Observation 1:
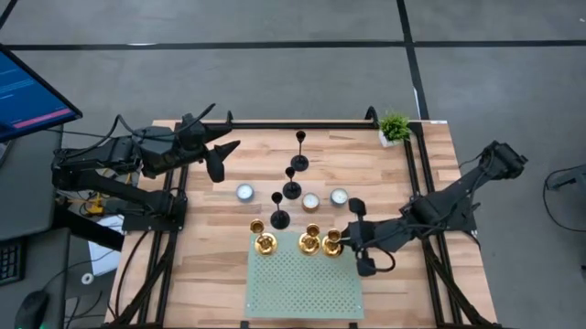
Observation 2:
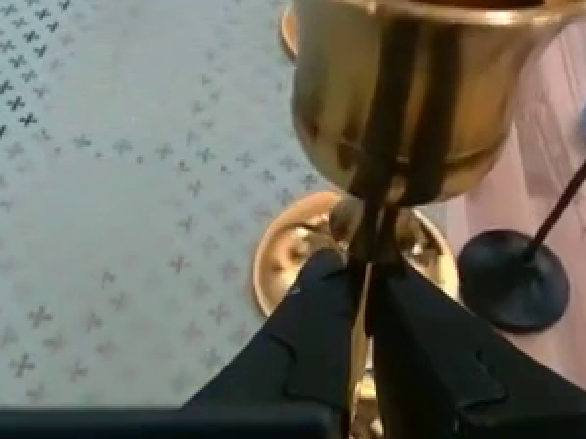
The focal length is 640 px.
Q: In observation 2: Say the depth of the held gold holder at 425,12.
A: It's about 6.6 centimetres away.
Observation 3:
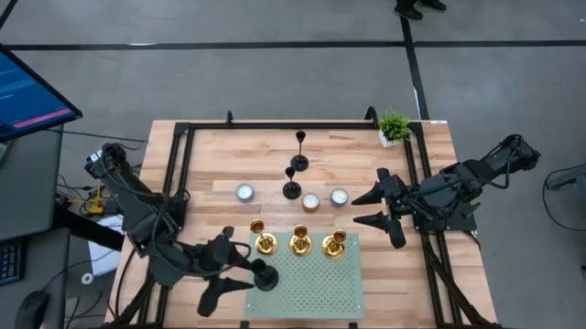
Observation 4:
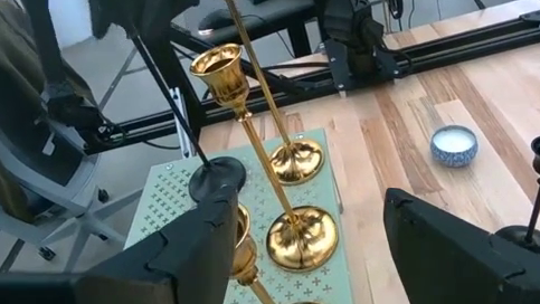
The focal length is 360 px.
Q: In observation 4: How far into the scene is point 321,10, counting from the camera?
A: It's about 99.1 centimetres away.
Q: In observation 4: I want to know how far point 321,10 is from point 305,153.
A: Best guess: 72.7 centimetres.
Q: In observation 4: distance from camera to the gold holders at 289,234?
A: That's 32.2 centimetres.
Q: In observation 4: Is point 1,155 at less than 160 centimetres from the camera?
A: yes
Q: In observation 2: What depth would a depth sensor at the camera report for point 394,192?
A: That's 8.6 centimetres.
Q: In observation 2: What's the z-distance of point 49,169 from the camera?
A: Its depth is about 23.4 centimetres.
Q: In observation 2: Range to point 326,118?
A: About 8.3 centimetres.
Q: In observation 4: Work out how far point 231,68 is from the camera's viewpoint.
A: Maybe 20.3 centimetres.
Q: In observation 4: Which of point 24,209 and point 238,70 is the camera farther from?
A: Point 24,209, by depth.
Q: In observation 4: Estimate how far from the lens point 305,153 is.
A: The camera is 39.1 centimetres from point 305,153.
